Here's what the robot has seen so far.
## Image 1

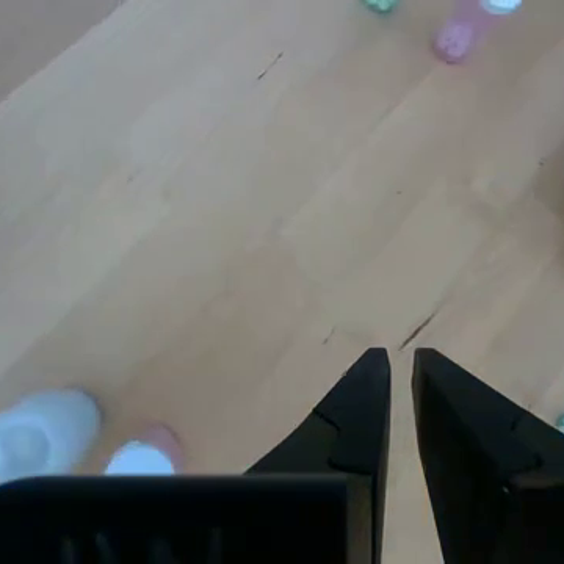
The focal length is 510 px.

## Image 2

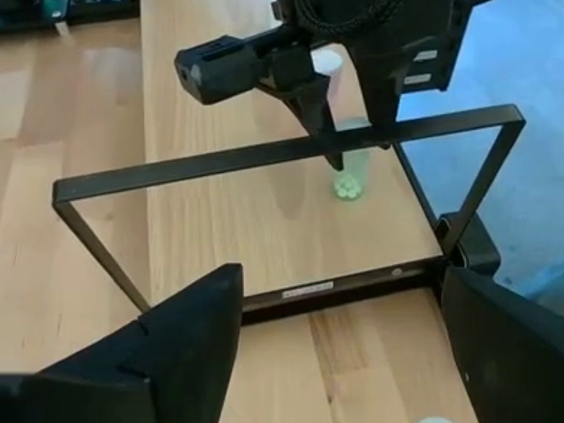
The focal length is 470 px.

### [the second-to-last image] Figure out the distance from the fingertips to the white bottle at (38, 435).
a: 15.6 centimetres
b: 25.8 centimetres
a

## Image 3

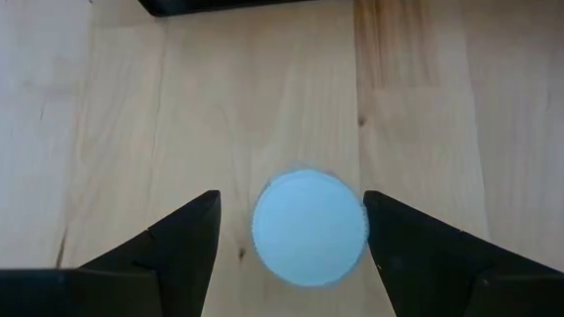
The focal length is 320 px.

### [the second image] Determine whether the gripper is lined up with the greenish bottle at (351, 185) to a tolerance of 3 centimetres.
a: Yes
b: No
b

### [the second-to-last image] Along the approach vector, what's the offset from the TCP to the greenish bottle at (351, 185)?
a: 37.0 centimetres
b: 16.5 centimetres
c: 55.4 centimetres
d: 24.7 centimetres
d

